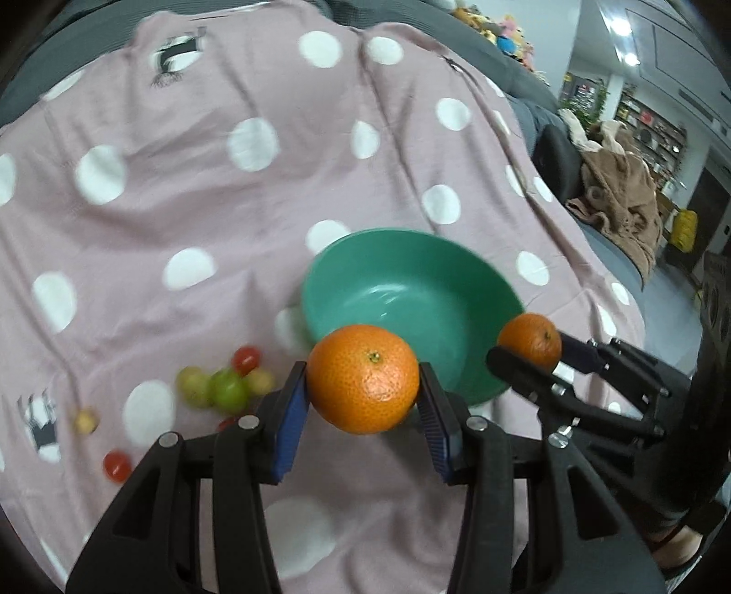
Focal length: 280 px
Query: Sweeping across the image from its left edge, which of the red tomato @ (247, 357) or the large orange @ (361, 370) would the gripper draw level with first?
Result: the red tomato
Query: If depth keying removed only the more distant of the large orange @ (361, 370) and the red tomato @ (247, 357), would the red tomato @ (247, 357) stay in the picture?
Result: no
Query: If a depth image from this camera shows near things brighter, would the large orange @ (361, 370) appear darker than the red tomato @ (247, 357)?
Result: no
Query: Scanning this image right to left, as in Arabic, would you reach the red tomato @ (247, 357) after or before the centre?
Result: after
